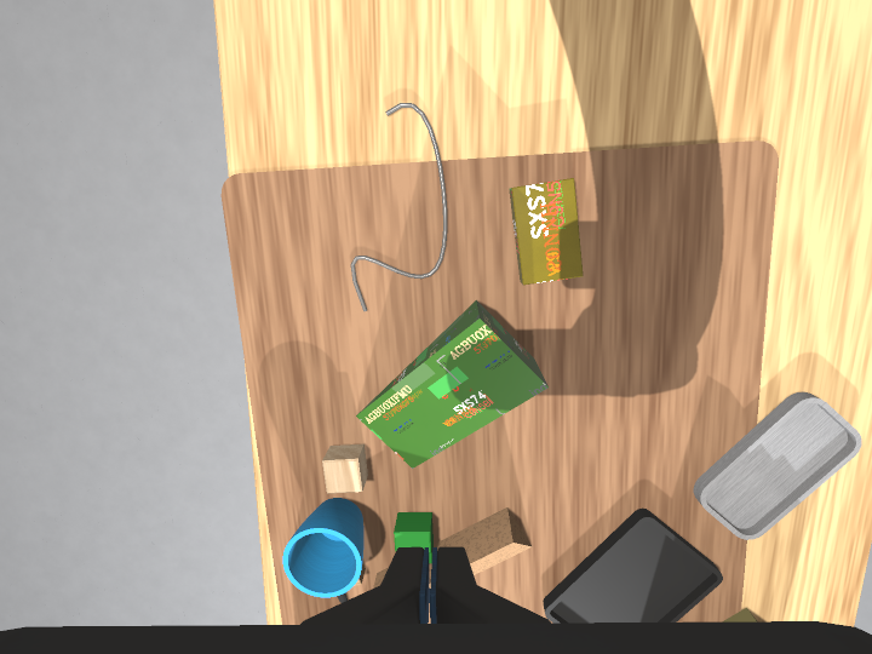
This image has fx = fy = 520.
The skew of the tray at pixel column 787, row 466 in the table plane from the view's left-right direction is 50 deg.
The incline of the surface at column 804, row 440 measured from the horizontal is 0 deg.
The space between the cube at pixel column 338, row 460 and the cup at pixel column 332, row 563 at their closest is 0.015 meters.
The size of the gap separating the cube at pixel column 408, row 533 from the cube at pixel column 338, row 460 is 0.044 meters.
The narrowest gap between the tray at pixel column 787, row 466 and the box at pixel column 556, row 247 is 0.201 meters.
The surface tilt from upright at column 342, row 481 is 90 deg.
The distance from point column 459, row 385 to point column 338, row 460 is 0.124 meters.
